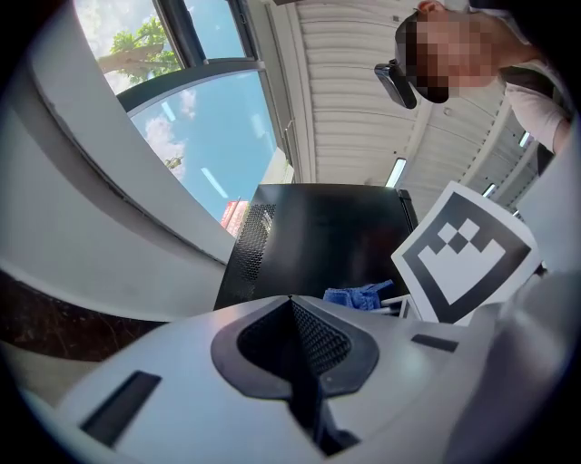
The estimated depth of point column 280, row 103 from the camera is 129.1 cm.
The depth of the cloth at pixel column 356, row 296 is 15.3 cm.
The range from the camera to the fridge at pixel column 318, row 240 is 24.0 cm.
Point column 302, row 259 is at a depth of 22.8 cm.
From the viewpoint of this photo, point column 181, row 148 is 54.1 cm away.
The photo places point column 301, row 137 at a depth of 207.3 cm.
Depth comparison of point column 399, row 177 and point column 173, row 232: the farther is point column 399, row 177.
